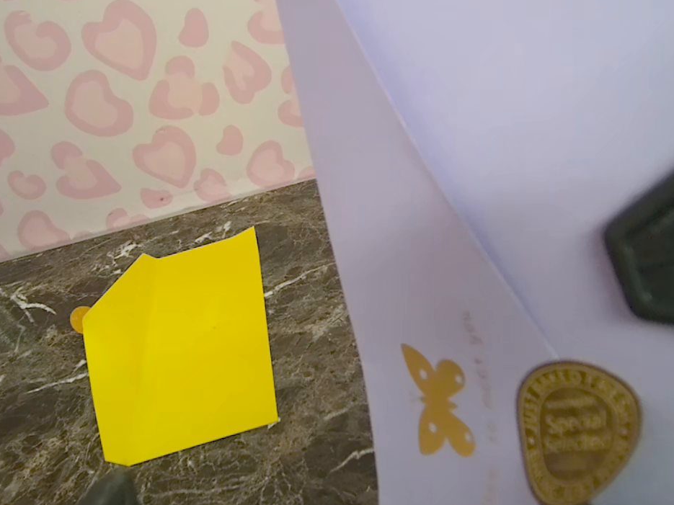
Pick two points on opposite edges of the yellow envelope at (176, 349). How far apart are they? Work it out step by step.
Actual size: about 14.3 cm
Edges: (89, 370), (267, 328)
Size in the image = sqrt((267 - 89)^2 + (370 - 328)^2) = 183 px
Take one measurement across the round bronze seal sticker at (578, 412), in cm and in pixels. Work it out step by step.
Actual size: about 2.2 cm
Edges: (573, 361), (589, 500)
Size in the image = sqrt((589 - 573)^2 + (500 - 361)^2) = 140 px
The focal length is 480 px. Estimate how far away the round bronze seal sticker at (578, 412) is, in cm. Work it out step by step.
Depth = focal length * actual size / size in the image = 480 * 2.2 / 140 = 7.5 cm
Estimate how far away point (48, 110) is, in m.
0.521
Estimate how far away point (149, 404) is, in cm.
38.0
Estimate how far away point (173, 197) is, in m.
0.598
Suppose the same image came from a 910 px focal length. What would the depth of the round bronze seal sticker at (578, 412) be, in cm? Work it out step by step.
Depth = focal length * actual size / size in the image = 910 * 2.2 / 140 = 14.3 cm
